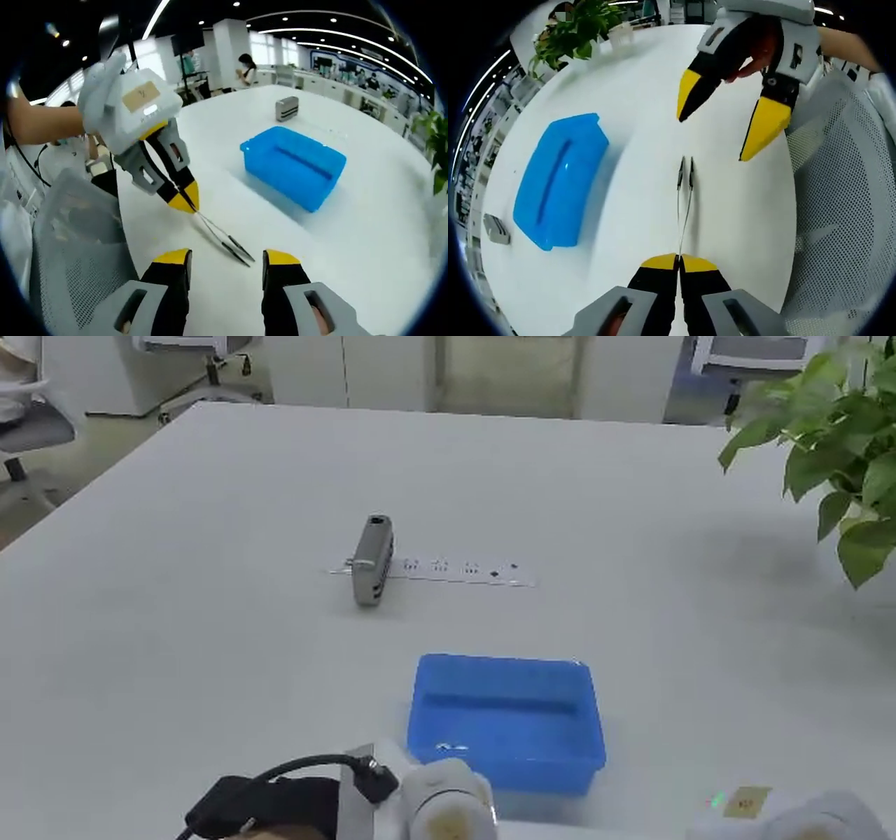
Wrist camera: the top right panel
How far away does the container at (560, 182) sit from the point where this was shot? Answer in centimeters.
Around 16.9 centimeters.
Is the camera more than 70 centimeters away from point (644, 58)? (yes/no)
no
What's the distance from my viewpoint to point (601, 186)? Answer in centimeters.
Its depth is about 16.5 centimeters.
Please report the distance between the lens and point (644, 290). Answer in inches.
2.2 inches.
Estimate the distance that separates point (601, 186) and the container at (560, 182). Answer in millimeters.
Looks like 84 millimeters.
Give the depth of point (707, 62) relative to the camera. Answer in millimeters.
It's roughly 90 millimeters from the lens.
